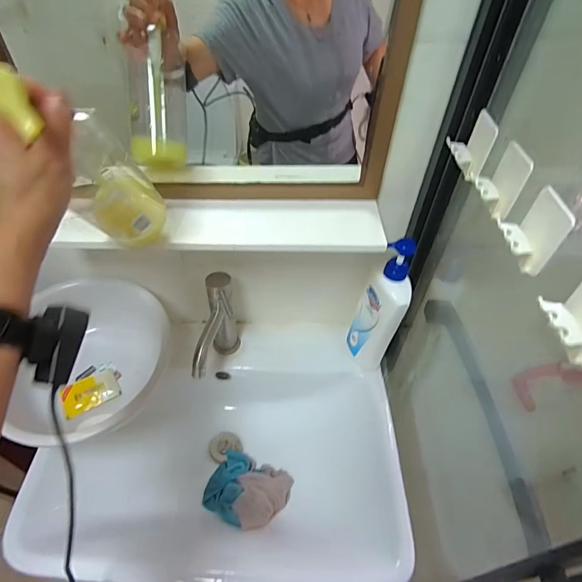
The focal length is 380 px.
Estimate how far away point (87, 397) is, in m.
0.702
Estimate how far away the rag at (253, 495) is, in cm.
70.0
